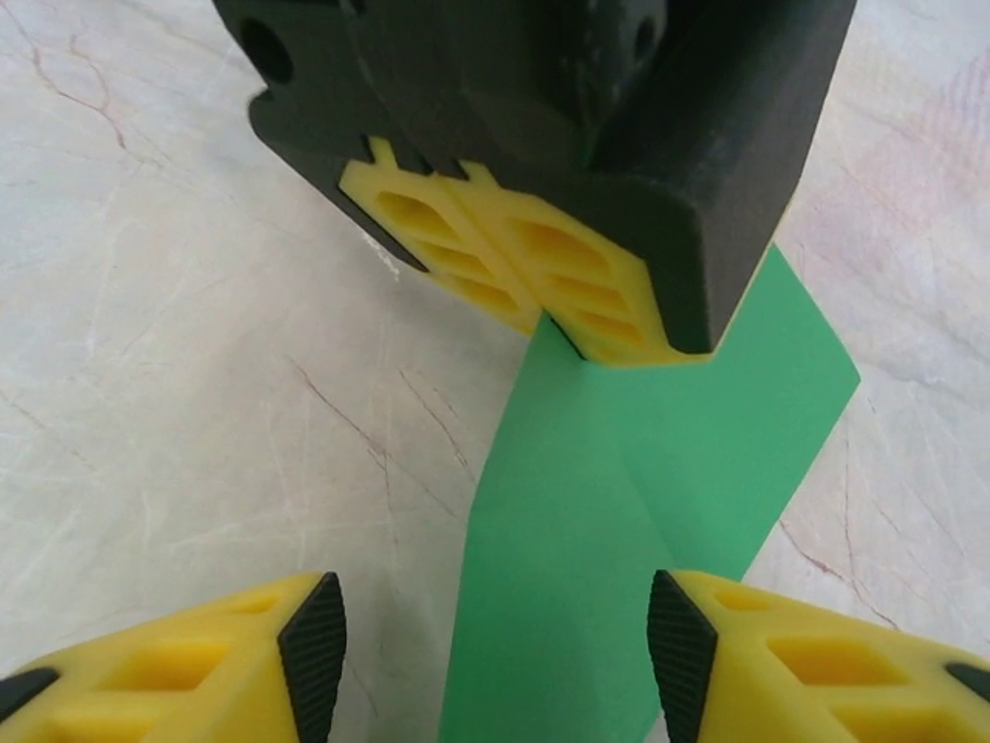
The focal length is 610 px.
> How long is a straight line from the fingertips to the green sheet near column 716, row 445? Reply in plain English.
Distance is 3.3 in.
